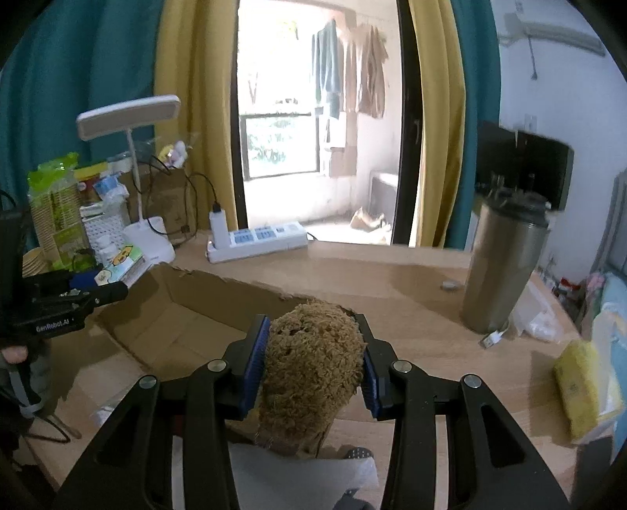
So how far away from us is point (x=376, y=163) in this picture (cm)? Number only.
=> 238.6
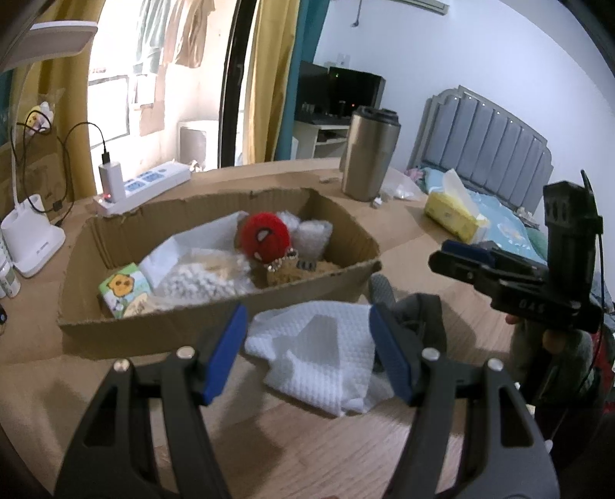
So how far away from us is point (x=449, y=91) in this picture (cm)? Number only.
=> 140.1
